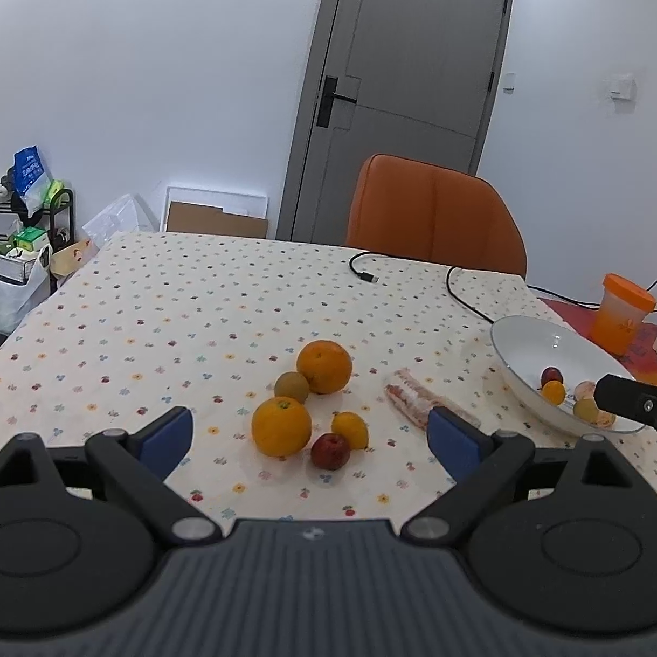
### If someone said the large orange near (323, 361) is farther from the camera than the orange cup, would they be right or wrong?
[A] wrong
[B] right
A

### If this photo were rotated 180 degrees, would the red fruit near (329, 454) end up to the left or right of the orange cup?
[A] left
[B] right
B

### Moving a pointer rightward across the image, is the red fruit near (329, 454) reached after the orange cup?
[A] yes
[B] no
B

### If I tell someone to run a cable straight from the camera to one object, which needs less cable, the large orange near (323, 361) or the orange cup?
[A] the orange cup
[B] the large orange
B

